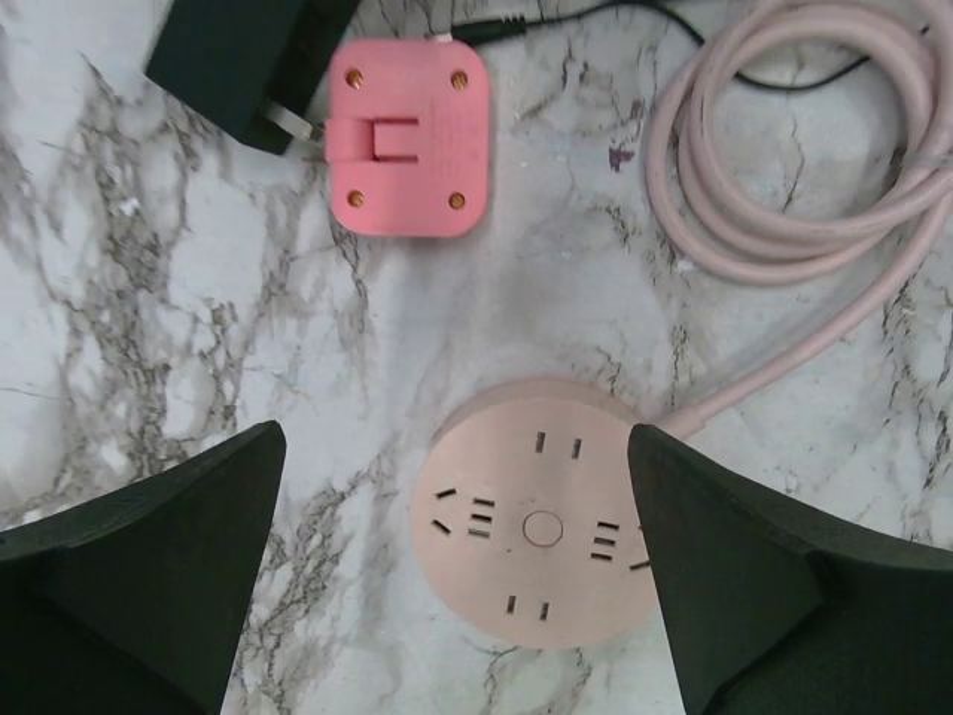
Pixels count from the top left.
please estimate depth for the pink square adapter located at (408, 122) Estimated at 20.1 cm.
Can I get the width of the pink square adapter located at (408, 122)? Approximately 5.7 cm.
